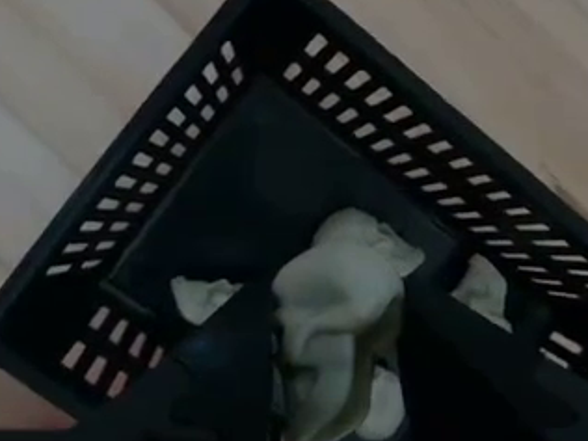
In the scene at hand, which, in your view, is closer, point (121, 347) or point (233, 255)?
point (121, 347)

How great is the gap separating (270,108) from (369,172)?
0.038 meters

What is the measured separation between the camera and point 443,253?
0.202 m

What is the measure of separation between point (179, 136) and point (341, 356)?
8.8 cm

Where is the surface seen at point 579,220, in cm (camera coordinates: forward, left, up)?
(15.5, -7.1, 0.0)

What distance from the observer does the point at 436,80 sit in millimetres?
200

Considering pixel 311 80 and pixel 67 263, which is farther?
pixel 311 80

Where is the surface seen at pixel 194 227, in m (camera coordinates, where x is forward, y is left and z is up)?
(0.191, 0.032, -0.002)

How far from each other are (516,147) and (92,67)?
0.141 metres

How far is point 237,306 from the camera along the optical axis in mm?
93

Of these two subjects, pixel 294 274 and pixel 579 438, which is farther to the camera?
pixel 294 274

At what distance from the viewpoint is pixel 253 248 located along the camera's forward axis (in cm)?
19.4

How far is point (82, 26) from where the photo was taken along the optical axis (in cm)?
18.3

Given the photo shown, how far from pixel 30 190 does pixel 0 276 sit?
0.029m

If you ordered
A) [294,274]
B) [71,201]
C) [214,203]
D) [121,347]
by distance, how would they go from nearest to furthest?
[294,274]
[71,201]
[121,347]
[214,203]

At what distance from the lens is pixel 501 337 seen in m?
0.082

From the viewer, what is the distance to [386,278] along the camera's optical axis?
103 mm

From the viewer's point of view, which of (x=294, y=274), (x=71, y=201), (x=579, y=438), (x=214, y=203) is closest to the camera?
(x=579, y=438)

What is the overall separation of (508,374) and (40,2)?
0.565 feet

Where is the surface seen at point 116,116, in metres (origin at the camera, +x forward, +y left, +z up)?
(0.187, 0.056, 0.033)

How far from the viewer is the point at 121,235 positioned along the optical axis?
0.177 meters

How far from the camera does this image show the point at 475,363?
0.074 metres

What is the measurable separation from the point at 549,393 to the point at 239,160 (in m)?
0.137
